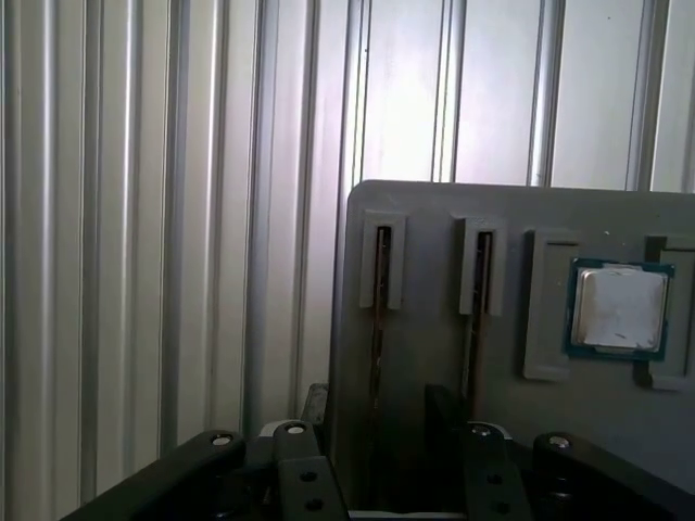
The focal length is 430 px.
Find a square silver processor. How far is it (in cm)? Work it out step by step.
Position in the image: (621, 299)
Edges: (575, 303), (664, 312)
Span in the image = sqrt((664 - 575)^2 + (312 - 303)^2) = 89 px
True span: about 3.2 cm
Depth = focal length * true span / span in the image = 430 * 3.2 / 89 = 15.5 cm
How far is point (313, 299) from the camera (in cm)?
18.7
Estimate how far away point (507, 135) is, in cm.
17.5
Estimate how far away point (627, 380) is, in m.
0.17
